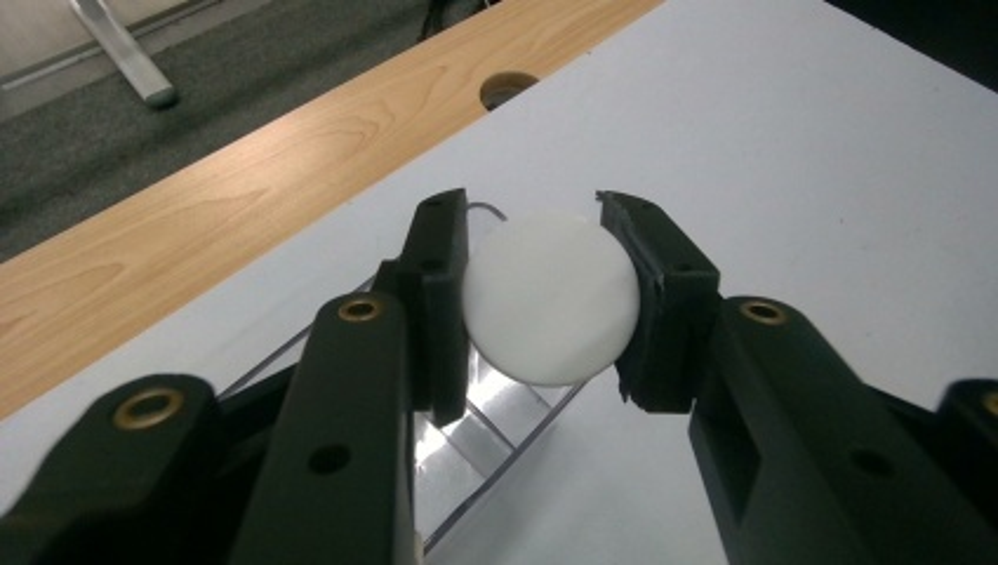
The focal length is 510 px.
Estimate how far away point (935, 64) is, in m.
0.37
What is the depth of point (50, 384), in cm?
24.5
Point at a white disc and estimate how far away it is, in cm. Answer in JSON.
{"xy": [551, 300], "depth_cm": 9.3}
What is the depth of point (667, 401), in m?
0.09
